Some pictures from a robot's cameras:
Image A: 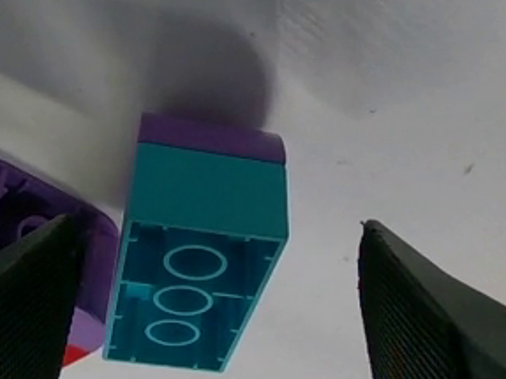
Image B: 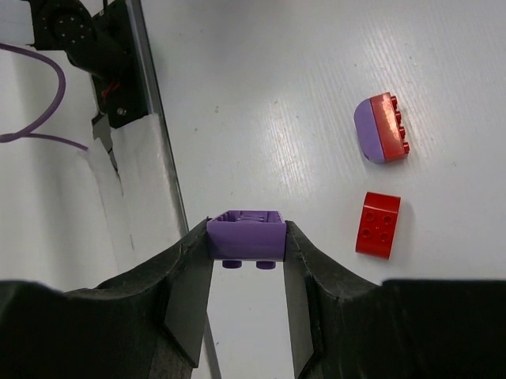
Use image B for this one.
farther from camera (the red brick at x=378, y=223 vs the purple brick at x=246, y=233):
the red brick
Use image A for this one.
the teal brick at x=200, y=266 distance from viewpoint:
14.7 centimeters
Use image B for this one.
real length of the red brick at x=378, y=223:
5.9 centimeters
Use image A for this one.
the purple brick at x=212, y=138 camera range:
14.9 centimeters
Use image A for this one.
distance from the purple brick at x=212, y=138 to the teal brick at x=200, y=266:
2.8 centimeters
